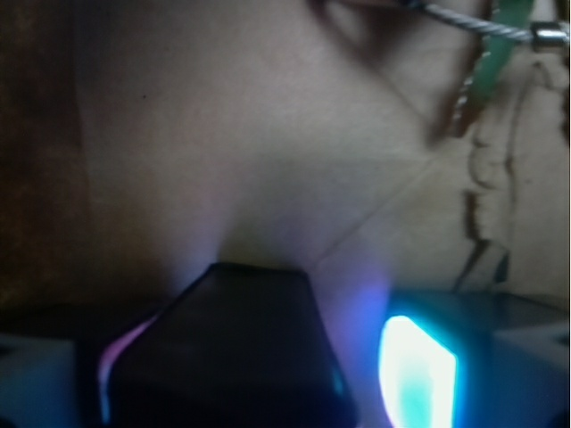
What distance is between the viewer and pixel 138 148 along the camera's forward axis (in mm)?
57

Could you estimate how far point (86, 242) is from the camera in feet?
0.19

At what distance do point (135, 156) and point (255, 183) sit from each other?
24mm

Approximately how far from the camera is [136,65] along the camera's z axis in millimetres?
53

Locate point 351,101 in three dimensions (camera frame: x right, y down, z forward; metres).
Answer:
(0.015, -0.022, 0.055)

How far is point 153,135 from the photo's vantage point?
2.21 inches

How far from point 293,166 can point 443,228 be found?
0.03 meters

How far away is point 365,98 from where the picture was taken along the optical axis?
2.18 inches

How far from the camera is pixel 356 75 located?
5.4 cm

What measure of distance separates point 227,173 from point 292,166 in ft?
0.04

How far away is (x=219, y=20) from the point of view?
50mm

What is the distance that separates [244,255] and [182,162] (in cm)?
2.2

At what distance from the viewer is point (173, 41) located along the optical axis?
0.05 meters

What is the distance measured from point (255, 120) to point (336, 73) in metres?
0.02

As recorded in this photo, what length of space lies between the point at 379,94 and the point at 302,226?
0.03 meters

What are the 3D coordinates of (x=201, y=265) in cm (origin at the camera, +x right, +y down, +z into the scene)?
(-1.4, 1.0, 6.0)

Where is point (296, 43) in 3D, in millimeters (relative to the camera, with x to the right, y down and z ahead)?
(5, -32, 52)

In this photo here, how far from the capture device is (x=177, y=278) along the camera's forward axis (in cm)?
6.0
